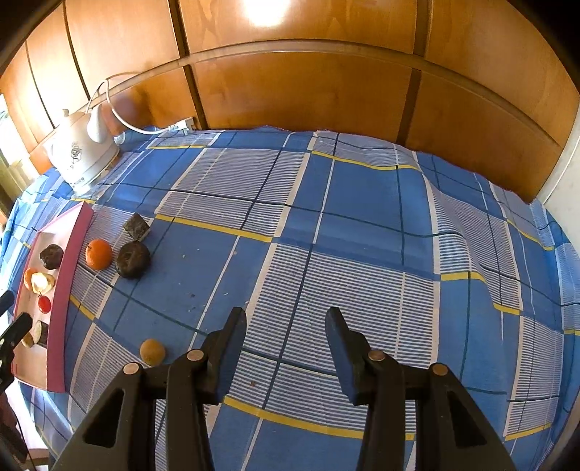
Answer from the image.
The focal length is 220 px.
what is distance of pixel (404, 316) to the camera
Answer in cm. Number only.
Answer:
17.5
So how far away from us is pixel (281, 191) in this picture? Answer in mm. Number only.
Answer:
260
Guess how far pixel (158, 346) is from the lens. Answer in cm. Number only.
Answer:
15.6
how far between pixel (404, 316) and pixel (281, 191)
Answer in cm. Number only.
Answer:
19.2
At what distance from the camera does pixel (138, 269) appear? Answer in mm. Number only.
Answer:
199
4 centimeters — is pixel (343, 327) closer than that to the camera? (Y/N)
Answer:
N.
